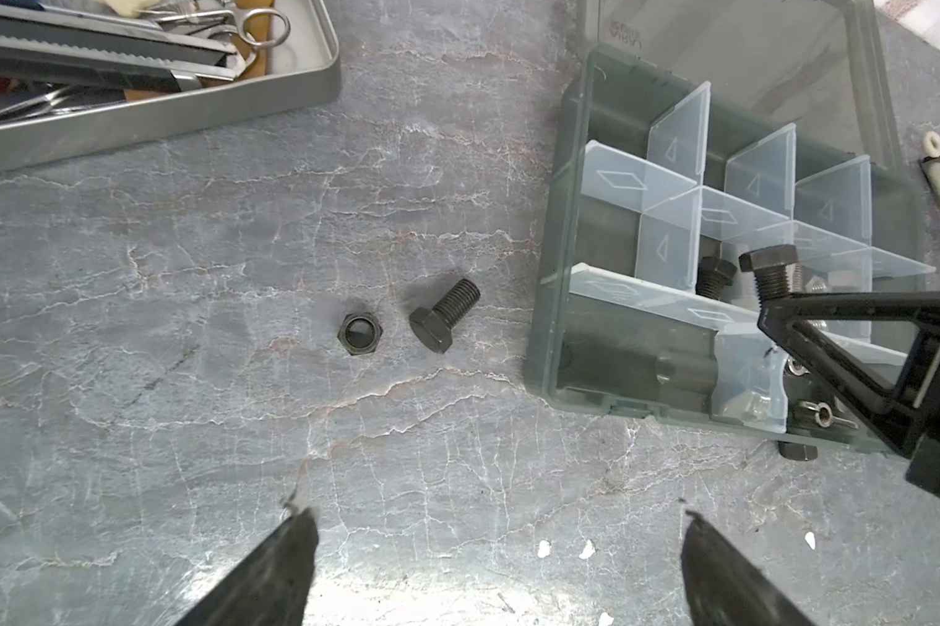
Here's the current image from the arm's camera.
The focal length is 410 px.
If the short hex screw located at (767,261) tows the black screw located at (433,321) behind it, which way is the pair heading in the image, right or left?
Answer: Right.
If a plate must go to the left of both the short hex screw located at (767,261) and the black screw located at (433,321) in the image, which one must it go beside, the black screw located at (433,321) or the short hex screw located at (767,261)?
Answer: The black screw.
